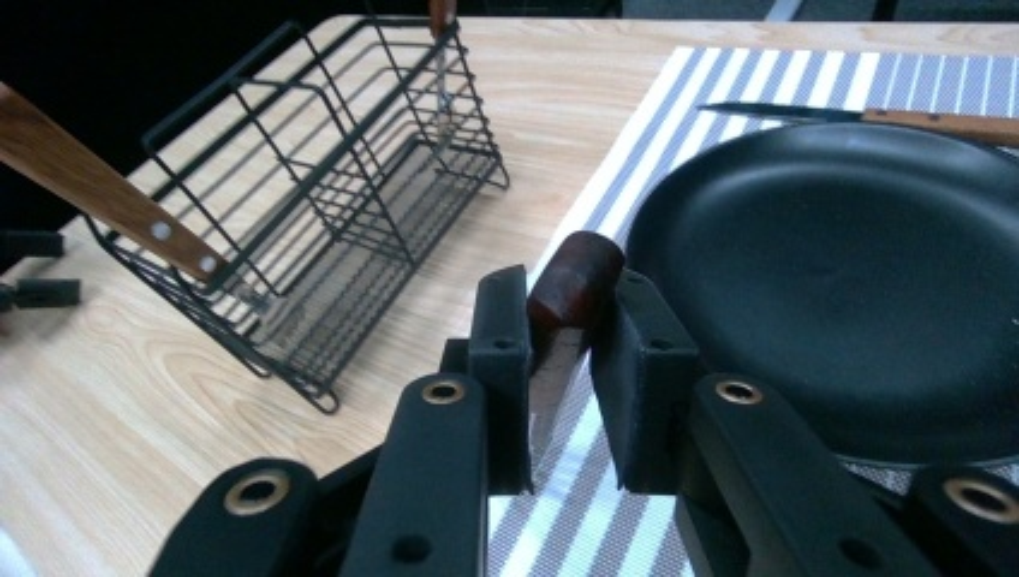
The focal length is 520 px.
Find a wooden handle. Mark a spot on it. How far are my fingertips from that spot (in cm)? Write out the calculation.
Where the fingertips would meet: at (549, 318), depth ≈ 11.2 cm
Wooden handle: at (44, 152), depth ≈ 14.5 cm
Ahead = object depth - fingertip depth = 14.5 - 11.2 = 3.3 cm
Right of the fingertips ≈ -13.8 cm
Down from the fingertips ≈ -4.4 cm
Total distance = √(ahead² + right² + down²) = √(3.3² + (-13.8)² + (-4.4)²) = 14.9 cm
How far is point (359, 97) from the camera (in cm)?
54.9
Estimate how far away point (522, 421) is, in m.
0.08
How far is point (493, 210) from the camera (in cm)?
38.4
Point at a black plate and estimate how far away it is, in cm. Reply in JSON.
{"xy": [823, 246], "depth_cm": 28.3}
